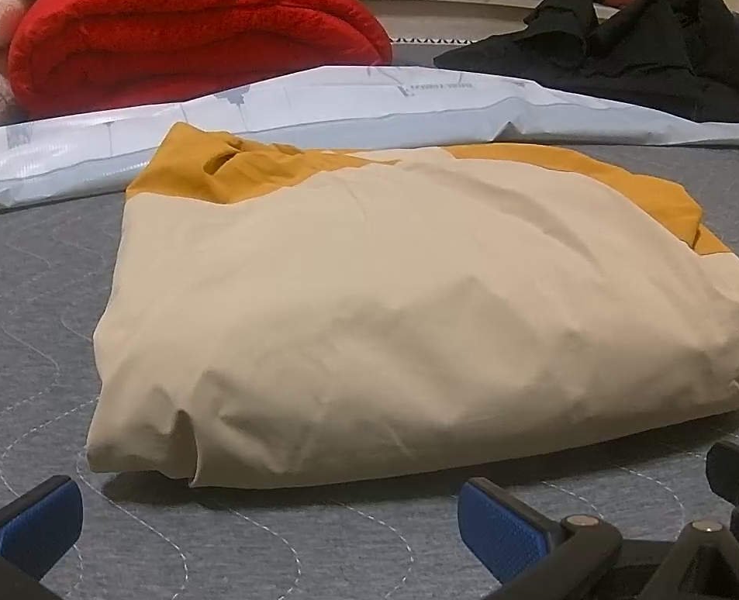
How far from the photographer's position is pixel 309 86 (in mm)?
744

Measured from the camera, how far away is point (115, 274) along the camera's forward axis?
0.329 m

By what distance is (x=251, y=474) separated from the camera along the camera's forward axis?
9.97 inches

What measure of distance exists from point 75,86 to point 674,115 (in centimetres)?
96.3

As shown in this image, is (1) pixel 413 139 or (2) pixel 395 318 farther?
(1) pixel 413 139

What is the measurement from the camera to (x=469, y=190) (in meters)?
0.373

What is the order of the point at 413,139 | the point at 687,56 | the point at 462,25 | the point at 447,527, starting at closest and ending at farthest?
the point at 447,527 < the point at 413,139 < the point at 687,56 < the point at 462,25

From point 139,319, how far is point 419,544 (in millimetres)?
186

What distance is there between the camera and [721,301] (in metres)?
0.284

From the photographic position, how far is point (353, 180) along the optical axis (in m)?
0.398

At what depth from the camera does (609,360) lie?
0.894ft

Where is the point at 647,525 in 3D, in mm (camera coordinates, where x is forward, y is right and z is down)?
(245, 142, 107)

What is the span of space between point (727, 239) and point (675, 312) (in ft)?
1.228

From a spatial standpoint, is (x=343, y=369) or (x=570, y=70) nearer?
(x=343, y=369)

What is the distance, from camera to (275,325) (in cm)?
28.9

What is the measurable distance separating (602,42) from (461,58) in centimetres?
28.9

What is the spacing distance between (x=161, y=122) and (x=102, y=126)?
7.9cm

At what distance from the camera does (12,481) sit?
0.281m

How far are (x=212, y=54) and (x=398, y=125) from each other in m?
0.302

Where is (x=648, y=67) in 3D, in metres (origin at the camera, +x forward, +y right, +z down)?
(0.920, 0.532, -0.434)

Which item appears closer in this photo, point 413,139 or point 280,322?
point 280,322

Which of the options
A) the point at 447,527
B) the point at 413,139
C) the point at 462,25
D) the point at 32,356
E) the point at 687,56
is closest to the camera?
the point at 447,527

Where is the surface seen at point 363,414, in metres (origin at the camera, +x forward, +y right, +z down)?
(0.264, -0.002, 0.053)
